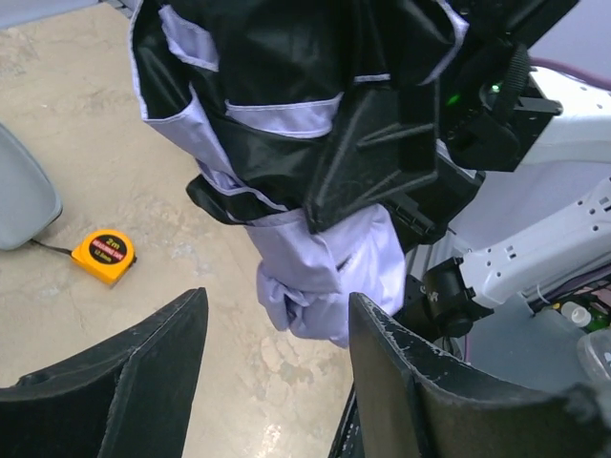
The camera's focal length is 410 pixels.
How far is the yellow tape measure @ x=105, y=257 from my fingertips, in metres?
It measures 0.375 m.
